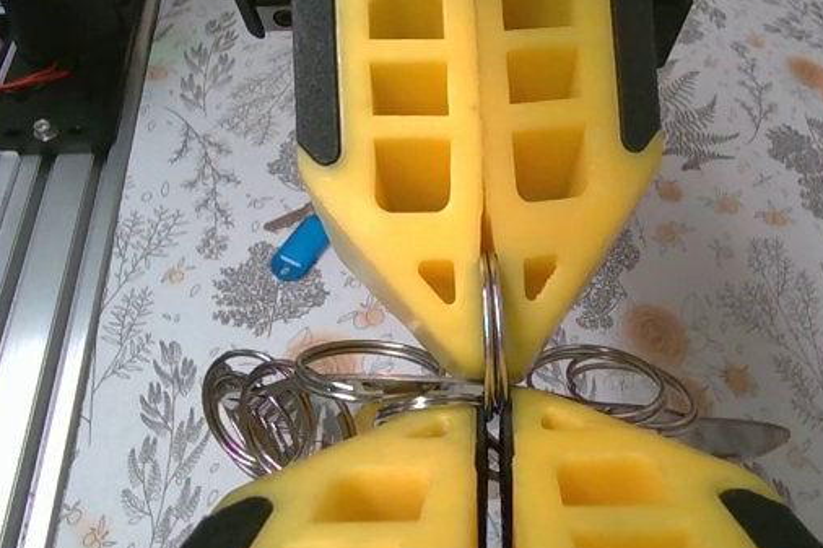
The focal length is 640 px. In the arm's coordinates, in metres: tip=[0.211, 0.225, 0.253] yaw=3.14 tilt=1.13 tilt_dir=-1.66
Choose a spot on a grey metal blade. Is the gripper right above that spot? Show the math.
Grey metal blade: at (740, 439)
Spot straight below the gripper: below the image
Gap right in the image ~ 0.184 m
Gap up in the image ~ 0.077 m
Image right, in the arm's axes = (cos(yaw), sin(yaw)) = (cos(3.14), sin(3.14)) = (-1.000, 0.002)
Image up, in the arm's axes = (-sin(yaw), cos(yaw)) = (-0.002, -1.000)
Move = gap right * image right + gap up * image up = 0.184 * (-1.000, 0.002) + 0.077 * (-0.002, -1.000) = (-0.184, -0.077) m
New position = tip + move = (0.211, 0.225) + (-0.184, -0.077) = (0.027, 0.148) m
Distance to move = sqrt((-0.184)**2 + (-0.077)**2) = 0.199 m
Lined up (within 0.02 m)? 0.199 >= 0.02, so no
